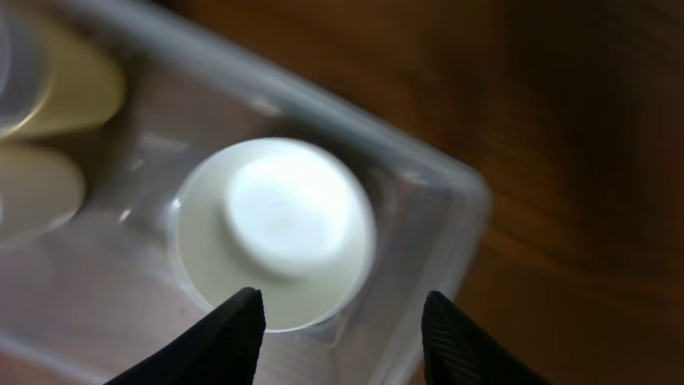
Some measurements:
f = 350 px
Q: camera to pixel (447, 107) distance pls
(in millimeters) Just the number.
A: 272
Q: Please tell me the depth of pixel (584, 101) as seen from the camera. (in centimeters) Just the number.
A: 27
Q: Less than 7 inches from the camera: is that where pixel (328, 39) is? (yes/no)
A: No
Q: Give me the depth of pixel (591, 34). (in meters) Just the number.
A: 0.27
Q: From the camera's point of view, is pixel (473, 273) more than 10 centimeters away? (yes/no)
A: Yes
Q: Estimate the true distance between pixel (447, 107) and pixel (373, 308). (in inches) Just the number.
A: 7
